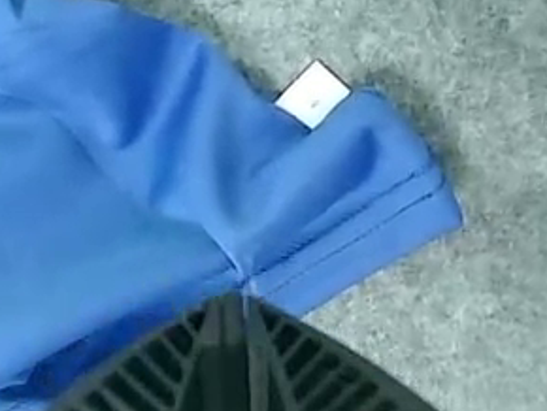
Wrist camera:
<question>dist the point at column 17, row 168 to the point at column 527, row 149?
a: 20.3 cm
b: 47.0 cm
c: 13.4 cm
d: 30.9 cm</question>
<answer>c</answer>
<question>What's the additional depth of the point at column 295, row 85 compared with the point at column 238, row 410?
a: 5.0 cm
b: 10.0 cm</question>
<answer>b</answer>
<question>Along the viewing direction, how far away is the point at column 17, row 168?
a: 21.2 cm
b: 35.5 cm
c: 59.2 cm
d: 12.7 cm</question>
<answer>a</answer>
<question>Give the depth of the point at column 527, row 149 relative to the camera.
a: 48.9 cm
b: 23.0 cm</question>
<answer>b</answer>
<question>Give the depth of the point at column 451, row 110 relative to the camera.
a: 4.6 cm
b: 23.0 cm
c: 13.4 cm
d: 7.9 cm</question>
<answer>b</answer>
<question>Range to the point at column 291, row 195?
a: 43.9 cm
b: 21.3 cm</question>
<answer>b</answer>
